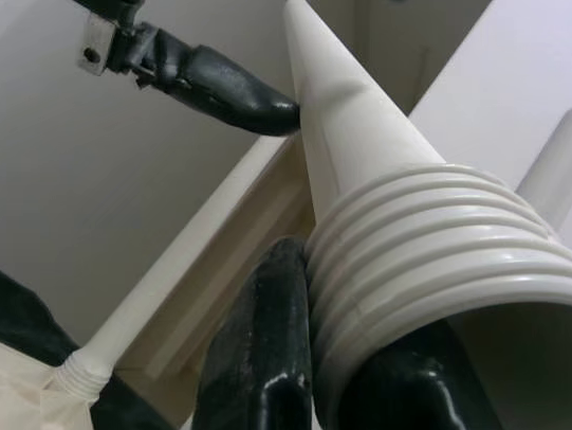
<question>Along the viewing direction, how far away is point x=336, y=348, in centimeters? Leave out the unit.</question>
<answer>6.0</answer>
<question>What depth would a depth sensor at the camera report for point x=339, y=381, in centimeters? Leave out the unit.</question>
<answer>6.1</answer>
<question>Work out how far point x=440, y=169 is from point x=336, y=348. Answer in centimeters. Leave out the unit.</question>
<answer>3.4</answer>
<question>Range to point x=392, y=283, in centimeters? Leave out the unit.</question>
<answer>6.0</answer>
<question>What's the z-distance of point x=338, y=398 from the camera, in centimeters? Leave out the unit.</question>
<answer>6.2</answer>
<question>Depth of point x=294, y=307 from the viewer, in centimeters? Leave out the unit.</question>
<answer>6.1</answer>
